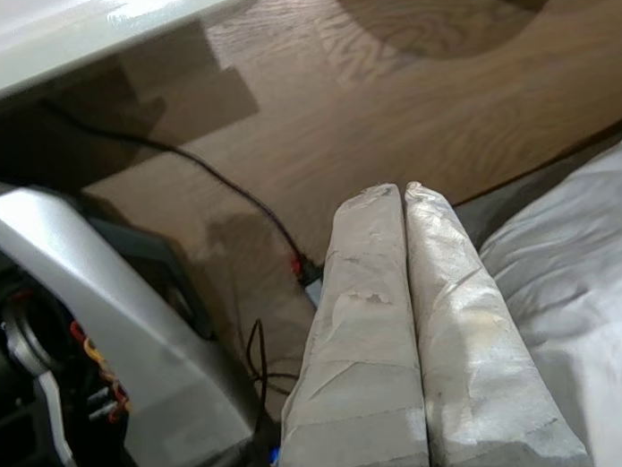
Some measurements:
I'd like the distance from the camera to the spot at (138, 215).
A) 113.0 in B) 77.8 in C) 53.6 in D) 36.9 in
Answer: D)
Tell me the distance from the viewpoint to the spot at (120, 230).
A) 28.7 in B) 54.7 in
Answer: A)
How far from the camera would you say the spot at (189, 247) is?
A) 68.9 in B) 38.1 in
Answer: B)
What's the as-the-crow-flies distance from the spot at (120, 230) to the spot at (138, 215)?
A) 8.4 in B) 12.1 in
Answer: A)
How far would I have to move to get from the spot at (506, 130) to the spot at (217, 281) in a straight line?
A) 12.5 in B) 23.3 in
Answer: B)
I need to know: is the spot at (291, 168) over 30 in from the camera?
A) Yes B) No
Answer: A)
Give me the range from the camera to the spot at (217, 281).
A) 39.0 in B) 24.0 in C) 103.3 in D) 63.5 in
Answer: A)
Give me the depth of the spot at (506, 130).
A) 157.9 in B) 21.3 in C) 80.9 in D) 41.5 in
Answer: D)
